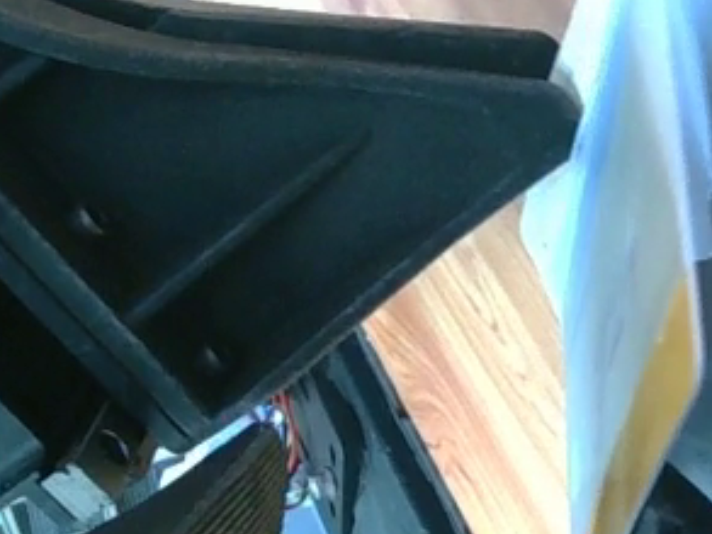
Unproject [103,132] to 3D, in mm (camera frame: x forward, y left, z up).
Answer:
(169, 39, 21)

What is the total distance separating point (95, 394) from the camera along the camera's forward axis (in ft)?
0.574

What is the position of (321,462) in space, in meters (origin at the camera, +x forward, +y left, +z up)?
(0.418, 0.012, -0.078)

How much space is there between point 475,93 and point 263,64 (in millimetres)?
34

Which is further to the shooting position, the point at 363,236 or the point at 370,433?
the point at 370,433

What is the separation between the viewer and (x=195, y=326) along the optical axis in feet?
0.578

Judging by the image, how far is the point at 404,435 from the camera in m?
0.371

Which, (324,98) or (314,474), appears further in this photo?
(314,474)

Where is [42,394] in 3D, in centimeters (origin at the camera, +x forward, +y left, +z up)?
(16.7, 4.8, -2.0)

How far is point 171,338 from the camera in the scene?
17.2 centimetres

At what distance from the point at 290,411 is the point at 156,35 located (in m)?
0.292

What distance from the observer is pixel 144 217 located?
0.174 meters

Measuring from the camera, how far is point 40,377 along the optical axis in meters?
0.169

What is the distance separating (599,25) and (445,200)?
3.8 cm

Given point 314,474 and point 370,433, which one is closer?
point 370,433

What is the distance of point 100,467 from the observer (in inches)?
6.39

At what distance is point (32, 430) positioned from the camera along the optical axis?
0.526 feet

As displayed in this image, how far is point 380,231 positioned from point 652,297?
0.067 meters

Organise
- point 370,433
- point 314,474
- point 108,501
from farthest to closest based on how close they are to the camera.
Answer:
point 314,474
point 370,433
point 108,501

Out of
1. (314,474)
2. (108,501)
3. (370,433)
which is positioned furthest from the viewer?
(314,474)

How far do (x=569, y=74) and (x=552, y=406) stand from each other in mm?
81

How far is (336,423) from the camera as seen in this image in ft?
1.271

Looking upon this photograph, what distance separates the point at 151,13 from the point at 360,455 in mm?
241
